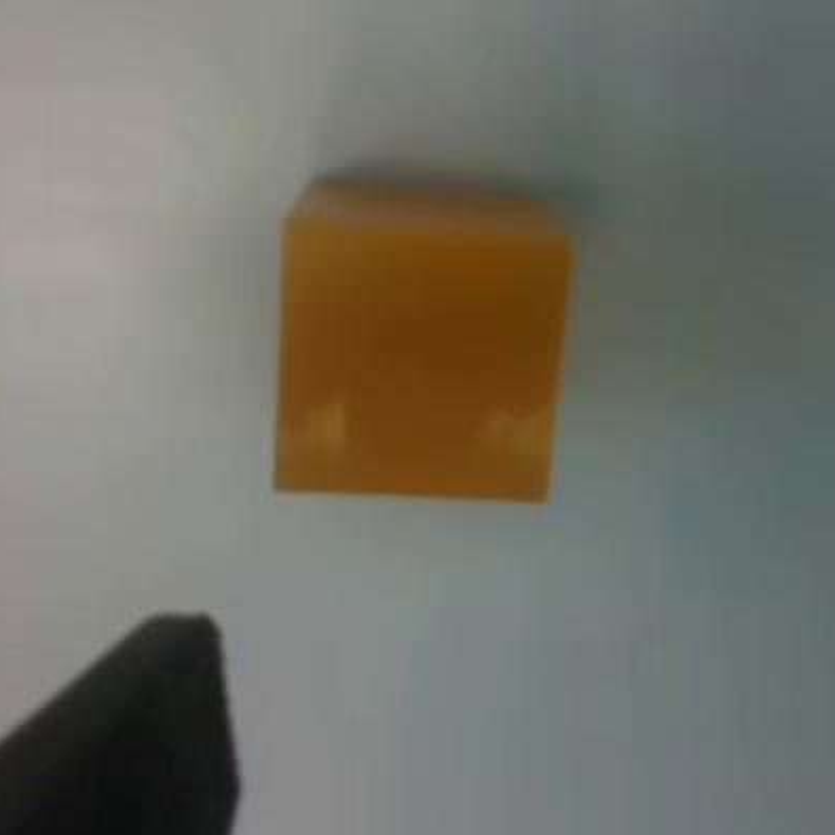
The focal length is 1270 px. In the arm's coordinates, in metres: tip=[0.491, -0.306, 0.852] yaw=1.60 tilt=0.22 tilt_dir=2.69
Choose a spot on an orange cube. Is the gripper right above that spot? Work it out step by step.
Orange cube: at (421, 343)
Going straight down, the gripper lands at: (547, 474)
Gap right in the image ≈ -0.017 m
Gap up in the image ≈ 0.020 m
Image right, in the arm's axes = (cos(yaw), sin(yaw)) = (cos(1.60), sin(1.60)) = (-0.029, 1.000)
Image up, in the arm's axes = (-sin(yaw), cos(yaw)) = (-1.000, -0.029)
Move = gap right × image right + gap up × image up = -0.017 × (-0.029, 1.000) + 0.020 × (-1.000, -0.029) = (-0.020, -0.018) m
Target = tip + move = (0.491, -0.306) + (-0.020, -0.018) = (0.471, -0.324) m
Distance to move = √((-0.020)² + (-0.018)²) = 0.027 m
Lined up (within 0.02 m)? 0.027 ≥ 0.02, so no
